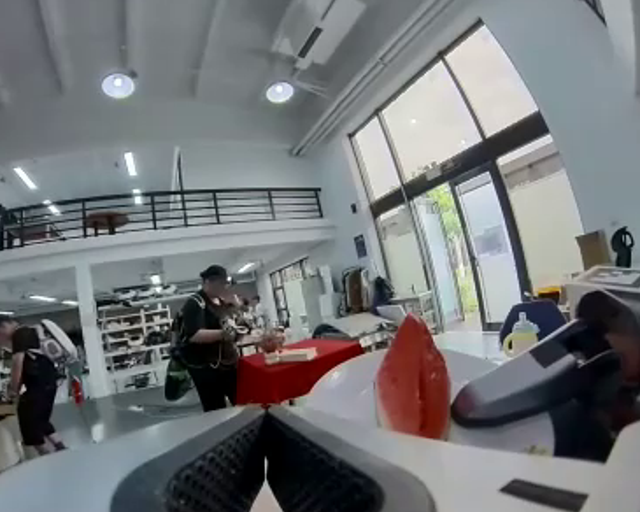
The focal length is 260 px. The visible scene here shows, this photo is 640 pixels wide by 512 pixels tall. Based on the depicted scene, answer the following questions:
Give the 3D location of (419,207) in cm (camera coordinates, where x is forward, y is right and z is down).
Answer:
(484.7, 182.6, -87.6)

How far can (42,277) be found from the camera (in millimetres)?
3097

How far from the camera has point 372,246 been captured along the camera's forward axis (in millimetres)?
5329

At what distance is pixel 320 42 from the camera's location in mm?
4029

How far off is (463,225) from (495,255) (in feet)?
2.170

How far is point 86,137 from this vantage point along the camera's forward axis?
380.4cm

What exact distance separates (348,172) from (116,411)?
5853mm

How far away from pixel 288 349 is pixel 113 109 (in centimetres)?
580.4

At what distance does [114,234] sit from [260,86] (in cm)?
430.9

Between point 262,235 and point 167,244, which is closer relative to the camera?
point 167,244

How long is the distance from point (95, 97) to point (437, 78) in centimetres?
638.4

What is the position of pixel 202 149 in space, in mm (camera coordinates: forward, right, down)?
(5219, -2472, -2381)

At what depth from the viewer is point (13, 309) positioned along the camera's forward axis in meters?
3.168

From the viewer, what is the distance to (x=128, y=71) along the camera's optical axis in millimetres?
3520

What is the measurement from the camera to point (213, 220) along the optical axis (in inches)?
194.40

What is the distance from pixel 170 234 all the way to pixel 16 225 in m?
3.031

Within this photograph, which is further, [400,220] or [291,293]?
[291,293]

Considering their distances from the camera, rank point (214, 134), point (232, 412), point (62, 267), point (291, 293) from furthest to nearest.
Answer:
point (291, 293), point (214, 134), point (62, 267), point (232, 412)

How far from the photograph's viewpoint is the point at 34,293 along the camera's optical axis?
129.16 inches

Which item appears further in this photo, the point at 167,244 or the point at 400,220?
the point at 400,220

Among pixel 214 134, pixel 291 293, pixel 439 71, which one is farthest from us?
pixel 291 293

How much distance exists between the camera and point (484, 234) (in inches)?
152.50

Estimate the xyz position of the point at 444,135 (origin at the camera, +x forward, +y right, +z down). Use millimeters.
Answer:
(4125, 2065, -1933)
